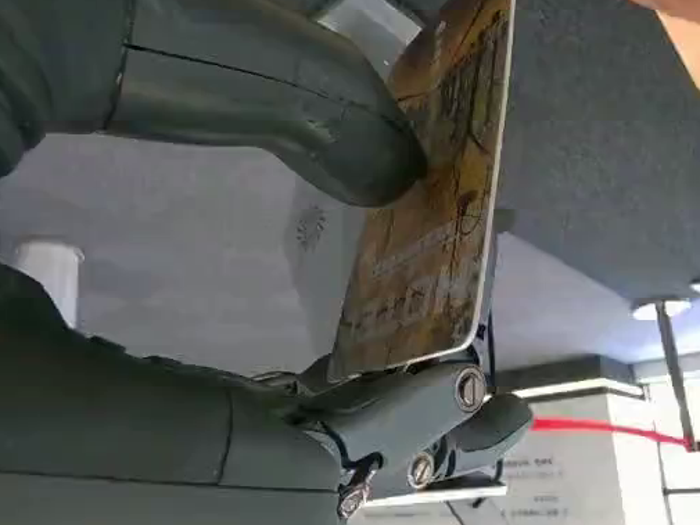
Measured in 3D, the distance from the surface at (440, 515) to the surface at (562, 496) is 98.0 centimetres.
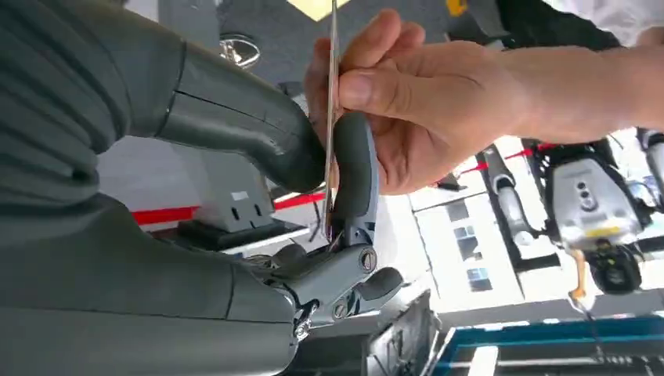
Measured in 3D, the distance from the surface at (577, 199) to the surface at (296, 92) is 186.1 centimetres.
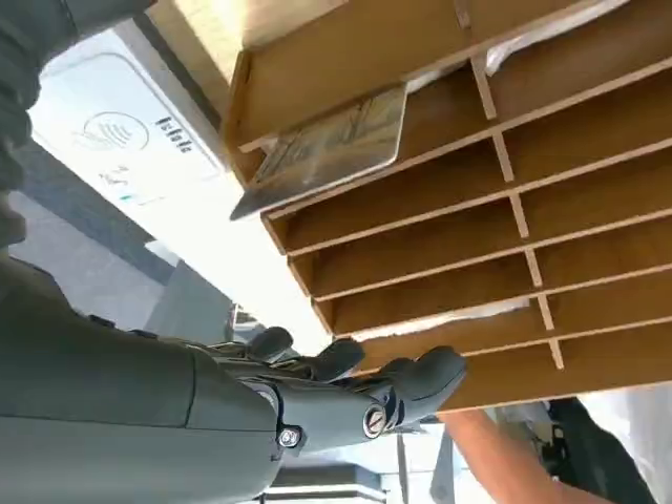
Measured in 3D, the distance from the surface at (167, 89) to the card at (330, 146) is 10.7 centimetres.
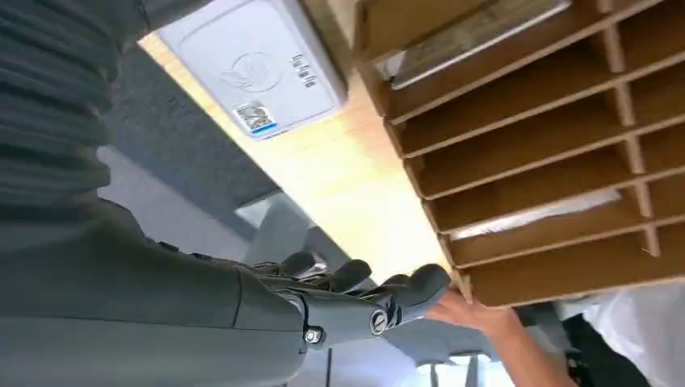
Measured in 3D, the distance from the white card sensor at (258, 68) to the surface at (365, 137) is 11.0 centimetres.
